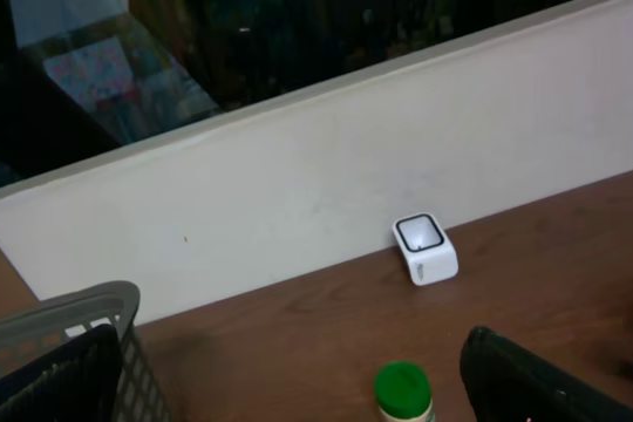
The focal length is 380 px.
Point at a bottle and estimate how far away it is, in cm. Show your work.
Position in the image: (400, 387)
Edges: (375, 391), (430, 391)
Apparent span = 430 - 375 = 55 px
Real span ≈ 6.3 cm
Depth = focal length × real span / apparent span = 380 × 6.3 / 55 = 43.5 cm
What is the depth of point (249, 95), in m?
0.716
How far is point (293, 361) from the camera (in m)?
0.640
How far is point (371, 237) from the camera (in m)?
0.820
